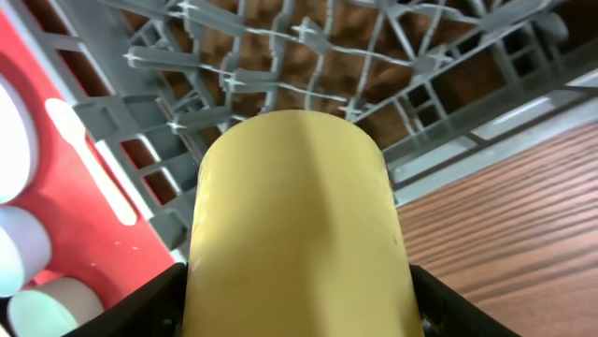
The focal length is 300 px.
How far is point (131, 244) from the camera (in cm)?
36.7
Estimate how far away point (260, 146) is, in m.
0.086
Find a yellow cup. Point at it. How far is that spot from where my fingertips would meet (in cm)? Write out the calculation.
Where the fingertips would meet: at (295, 279), depth ≈ 9.5 cm
Yellow cup: at (298, 215), depth ≈ 7.3 cm
Ahead = object depth - fingertip depth = 7.3 - 9.5 = -2.2 cm
Right of the fingertips ≈ 0.1 cm
Down from the fingertips ≈ -2.3 cm
Distance = √(ahead² + right² + down²) = √((-2.2)² + 0.1² + (-2.3)²) = 3.2 cm
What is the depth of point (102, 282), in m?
0.399
